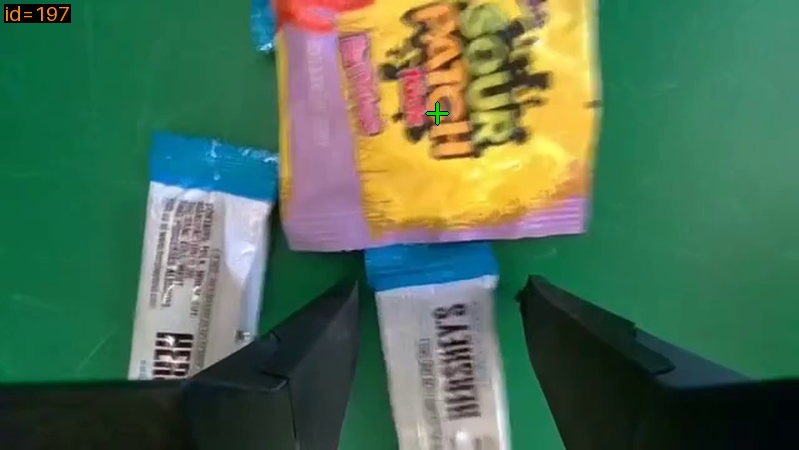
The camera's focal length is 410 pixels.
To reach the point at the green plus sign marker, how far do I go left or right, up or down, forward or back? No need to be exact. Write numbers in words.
Left: zero centimetres, up: five centimetres and forward: zero centimetres
